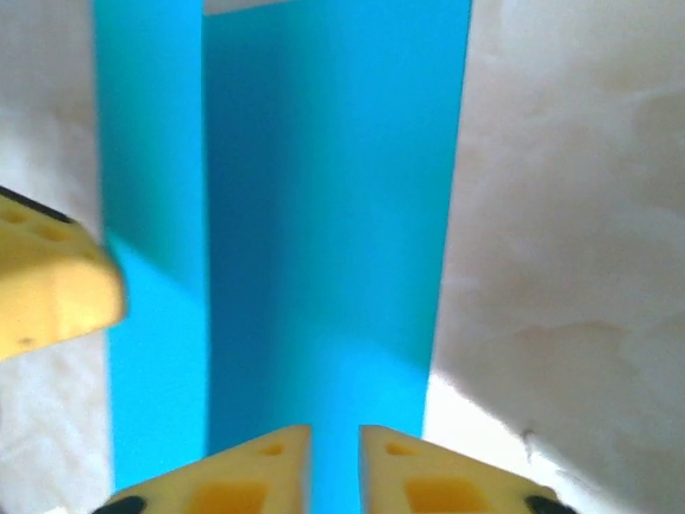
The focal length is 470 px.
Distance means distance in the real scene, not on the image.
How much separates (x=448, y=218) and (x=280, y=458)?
5.8 centimetres

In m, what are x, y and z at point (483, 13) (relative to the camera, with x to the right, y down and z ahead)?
(0.027, -0.046, 0.090)

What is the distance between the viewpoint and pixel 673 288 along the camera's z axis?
0.259ft

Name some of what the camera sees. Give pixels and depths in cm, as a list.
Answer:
- sheet [324, 220]: 11.8 cm

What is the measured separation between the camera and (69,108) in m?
0.184

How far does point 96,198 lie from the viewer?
0.182 m

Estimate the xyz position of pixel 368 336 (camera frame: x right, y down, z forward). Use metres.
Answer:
(0.006, 0.020, 0.116)

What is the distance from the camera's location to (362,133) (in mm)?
109

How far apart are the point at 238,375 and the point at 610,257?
0.107 m

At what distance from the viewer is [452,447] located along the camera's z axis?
107 millimetres

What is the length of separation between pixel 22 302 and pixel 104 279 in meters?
0.024

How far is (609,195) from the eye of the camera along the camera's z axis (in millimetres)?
83

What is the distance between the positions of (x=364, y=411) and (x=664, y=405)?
2.56 inches

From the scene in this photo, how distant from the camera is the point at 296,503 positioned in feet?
0.208

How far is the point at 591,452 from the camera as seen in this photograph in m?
0.090

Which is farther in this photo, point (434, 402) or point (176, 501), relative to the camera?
point (434, 402)

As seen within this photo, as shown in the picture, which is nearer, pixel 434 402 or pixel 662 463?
pixel 662 463

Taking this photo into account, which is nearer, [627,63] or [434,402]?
[627,63]
